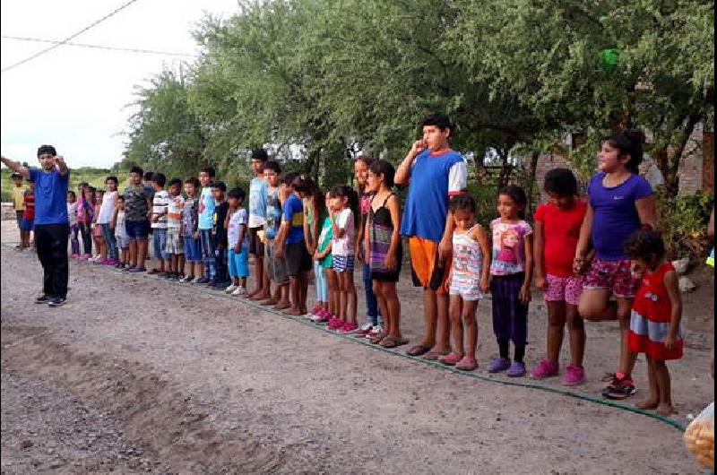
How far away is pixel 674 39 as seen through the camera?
7637mm

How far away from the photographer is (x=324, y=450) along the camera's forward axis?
4492 millimetres

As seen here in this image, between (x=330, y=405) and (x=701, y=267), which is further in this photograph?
(x=701, y=267)

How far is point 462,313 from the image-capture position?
6289 mm

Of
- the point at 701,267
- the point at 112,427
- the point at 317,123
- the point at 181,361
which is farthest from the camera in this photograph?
the point at 317,123

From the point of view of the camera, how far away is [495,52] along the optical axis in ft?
30.2

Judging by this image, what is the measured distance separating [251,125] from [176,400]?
344 inches

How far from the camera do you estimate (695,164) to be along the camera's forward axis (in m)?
16.1

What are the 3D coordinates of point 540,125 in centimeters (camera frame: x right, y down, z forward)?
(298, -183, 1220)

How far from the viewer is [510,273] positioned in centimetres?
595

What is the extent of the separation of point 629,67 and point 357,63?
3.95 meters

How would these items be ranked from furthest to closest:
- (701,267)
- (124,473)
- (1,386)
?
(701,267) > (124,473) > (1,386)

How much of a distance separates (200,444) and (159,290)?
6133 millimetres

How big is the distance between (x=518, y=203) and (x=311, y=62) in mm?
7504

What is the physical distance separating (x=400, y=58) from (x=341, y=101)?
110 centimetres

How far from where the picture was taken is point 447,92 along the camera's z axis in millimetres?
11281

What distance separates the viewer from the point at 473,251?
602 centimetres

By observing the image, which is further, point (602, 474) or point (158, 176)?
point (158, 176)

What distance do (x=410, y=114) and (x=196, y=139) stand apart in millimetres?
9324

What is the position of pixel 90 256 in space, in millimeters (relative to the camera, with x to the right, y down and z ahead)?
(-5513, 397, 15359)

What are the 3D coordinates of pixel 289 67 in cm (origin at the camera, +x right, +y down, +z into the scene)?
(-124, -302, 1327)

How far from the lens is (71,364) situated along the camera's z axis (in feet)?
23.4

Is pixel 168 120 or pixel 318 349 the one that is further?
pixel 168 120
